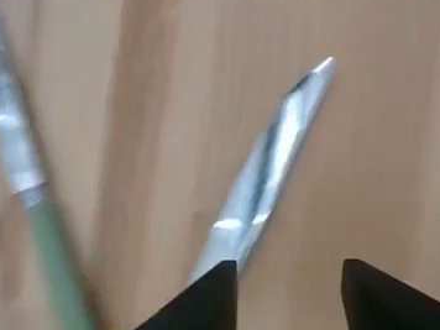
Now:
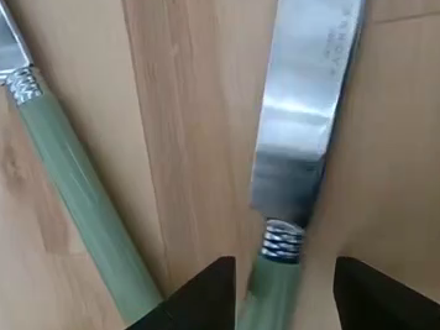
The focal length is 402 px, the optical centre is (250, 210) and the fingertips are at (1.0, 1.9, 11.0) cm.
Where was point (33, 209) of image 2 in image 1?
[1, 271]
